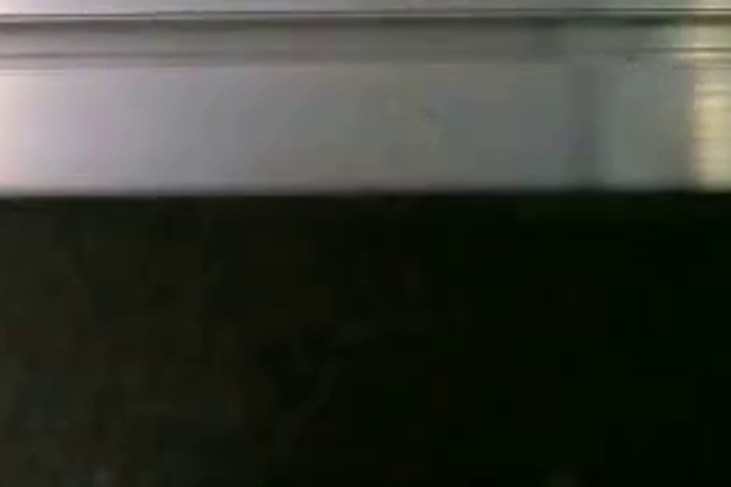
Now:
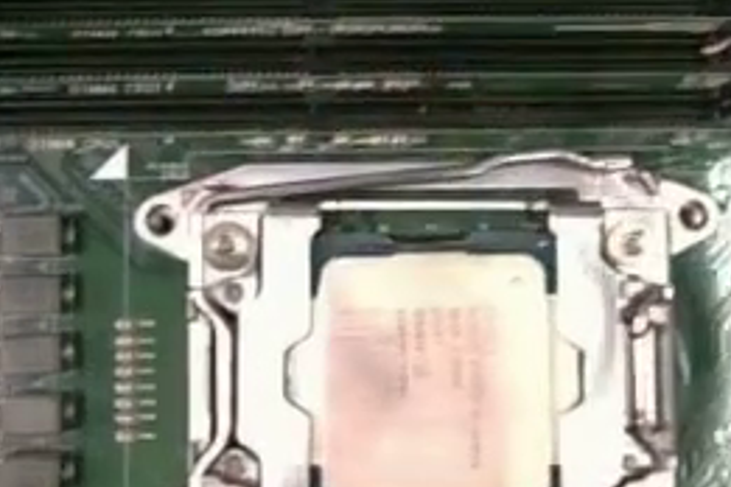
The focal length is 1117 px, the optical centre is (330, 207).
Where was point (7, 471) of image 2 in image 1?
out of view
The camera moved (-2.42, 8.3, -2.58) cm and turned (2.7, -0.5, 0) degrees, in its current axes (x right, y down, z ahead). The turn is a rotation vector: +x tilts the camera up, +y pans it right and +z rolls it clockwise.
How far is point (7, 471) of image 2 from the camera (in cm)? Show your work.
In image 1: out of view, so can't triangulate
Depth ≈ 18.8 cm
